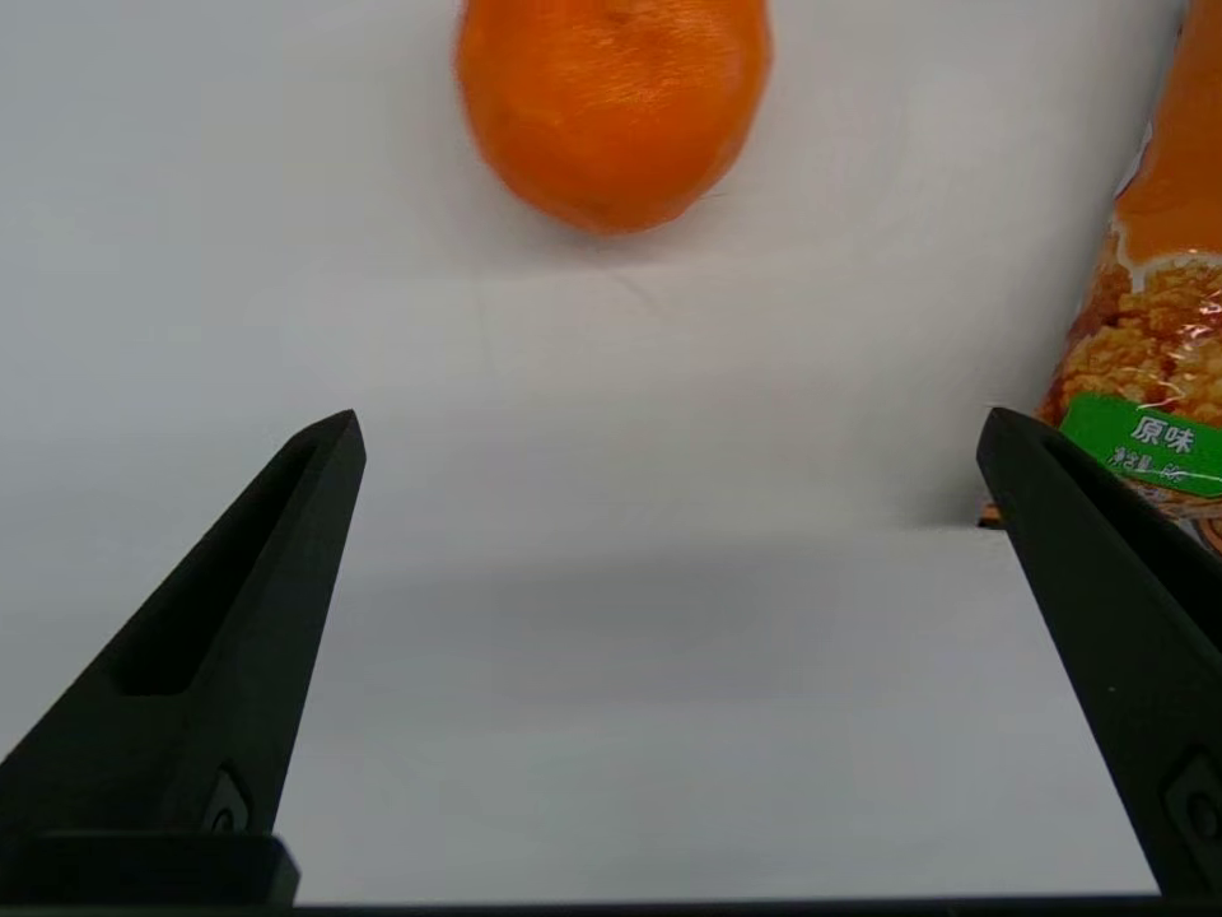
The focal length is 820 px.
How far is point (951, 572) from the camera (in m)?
0.258
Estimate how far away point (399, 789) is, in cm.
27.7
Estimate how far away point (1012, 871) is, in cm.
27.9
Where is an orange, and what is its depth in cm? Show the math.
Pixel: (612, 110)
Edge pixels: (465, 118), (754, 118)
Apparent span = 754 − 465 = 289 px
Physical span ≈ 6.4 cm
Distance = focal length × physical span ÷ apparent span = 820 × 6.4 ÷ 289 = 18.2 cm
